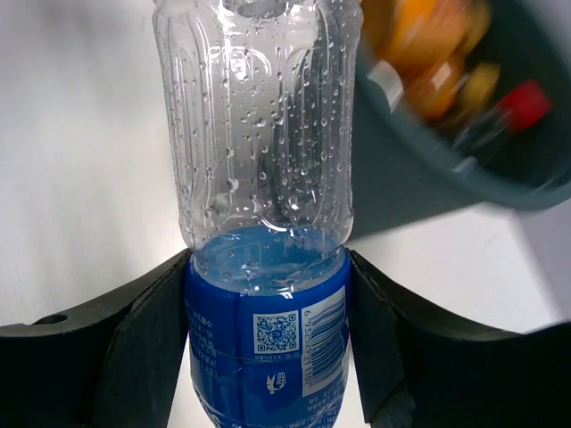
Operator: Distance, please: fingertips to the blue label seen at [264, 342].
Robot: approximately 1.9 inches
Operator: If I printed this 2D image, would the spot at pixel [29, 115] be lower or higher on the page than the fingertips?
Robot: higher
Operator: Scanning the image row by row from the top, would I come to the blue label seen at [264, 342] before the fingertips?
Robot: no
